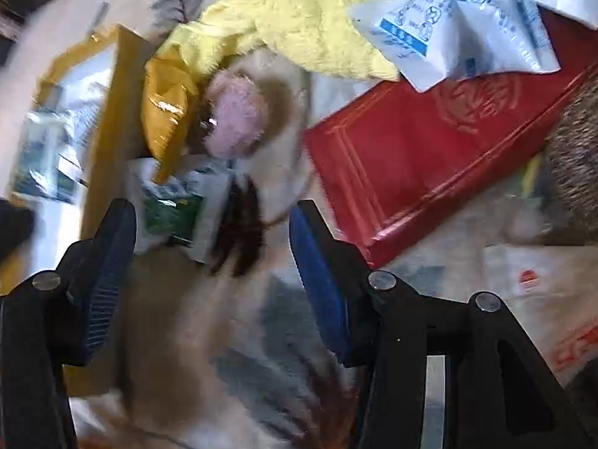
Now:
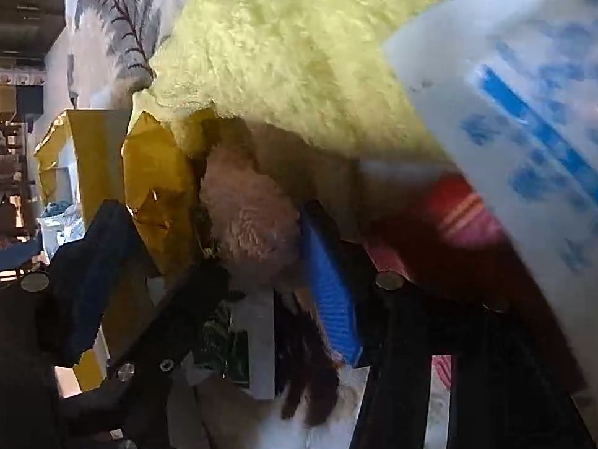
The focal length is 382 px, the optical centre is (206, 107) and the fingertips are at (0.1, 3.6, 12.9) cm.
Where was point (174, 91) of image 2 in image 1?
[229, 16]
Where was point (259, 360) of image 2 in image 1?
[202, 230]
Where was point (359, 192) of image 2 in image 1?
[309, 107]
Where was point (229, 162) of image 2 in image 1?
[237, 74]
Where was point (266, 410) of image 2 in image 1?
[196, 273]
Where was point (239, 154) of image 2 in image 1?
[243, 73]
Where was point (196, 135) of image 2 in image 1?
[219, 56]
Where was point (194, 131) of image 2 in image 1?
[220, 52]
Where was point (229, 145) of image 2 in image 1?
[232, 70]
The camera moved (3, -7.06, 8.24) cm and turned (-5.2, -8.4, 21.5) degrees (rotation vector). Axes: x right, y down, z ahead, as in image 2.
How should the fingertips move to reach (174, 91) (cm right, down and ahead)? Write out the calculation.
Match in image 1: (229, 16)
Lens distortion: small
Corrected for the turn = (229, 16) rotated by (5.2, 8.4, -21.5) degrees = (243, -35)
Disparity in y = -35 - 91 = -126 px
Pixels from centre = -35 - 107 = -142 px
Depth = (focal length * move down - pixels from centre * move ahead) / disparity = (382 * (-7.06) - (-142) * 8.24) / (-126) = (-2696.92 - (-1170.08)) / (-126) = -1526.84 / (-126) = 12.1 cm
Right of the camera = (x - centre x) * depth / focal length = (174 - 206) * 12.1 / 382 = -1.0 cm
Down from the camera = (y - centre y) * depth / focal length = (91 - 107) * 12.1 / 382 = -0.5 cm
Offset = (right, down, depth) - fingertips = (-1.0, -0.5, 12.1) - (0.1, 3.6, 12.9) = (-1.1, -4.1, -0.8) cm
Between the fingers? no
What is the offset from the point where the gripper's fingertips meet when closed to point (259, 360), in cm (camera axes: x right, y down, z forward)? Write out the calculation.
Match in image 1: (202, 230)
Lens distortion: too large to triangulate
Depth: about 13.7 cm
Right of the camera: about 2.2 cm
Down from the camera: about 10.9 cm
Offset = (right, down, depth) - fingertips = (2.2, 10.9, 13.7) - (0.1, 3.6, 12.9) = (2.1, 7.3, 0.8) cm
Between the fingers? no
